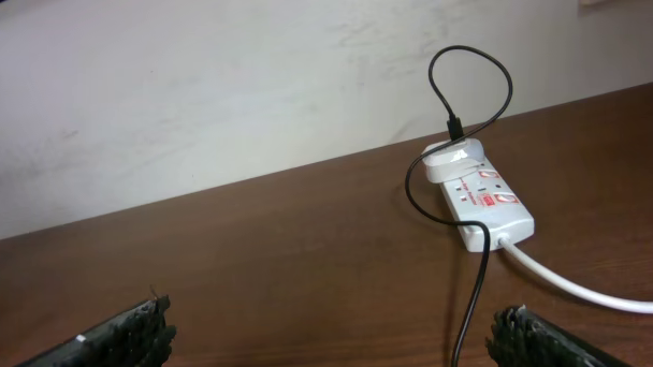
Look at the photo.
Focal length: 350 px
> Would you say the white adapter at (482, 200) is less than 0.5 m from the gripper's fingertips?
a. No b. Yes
b
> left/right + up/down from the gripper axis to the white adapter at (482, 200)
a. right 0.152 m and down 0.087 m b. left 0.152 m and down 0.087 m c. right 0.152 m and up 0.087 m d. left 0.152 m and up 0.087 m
a
